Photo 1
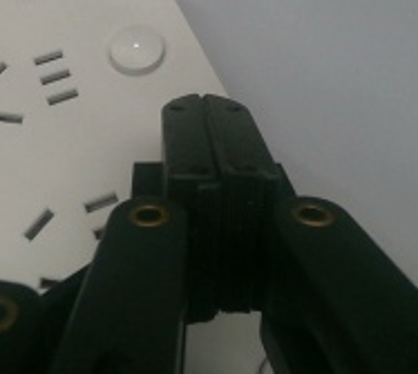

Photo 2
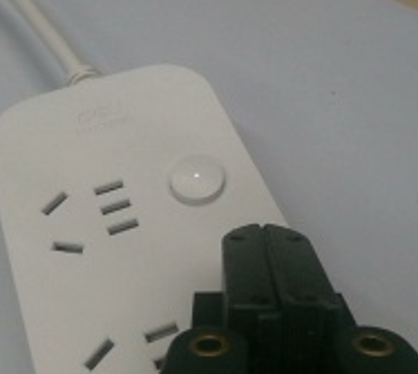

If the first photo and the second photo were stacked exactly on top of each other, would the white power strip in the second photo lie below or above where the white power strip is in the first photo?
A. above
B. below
B
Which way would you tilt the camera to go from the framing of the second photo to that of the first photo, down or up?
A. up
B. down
B
